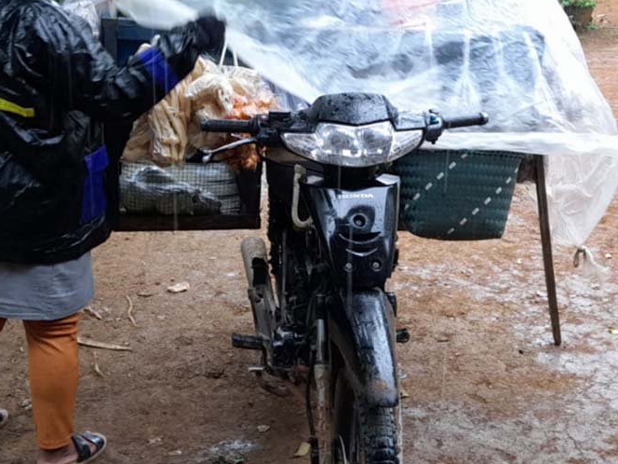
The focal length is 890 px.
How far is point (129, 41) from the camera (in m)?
2.881
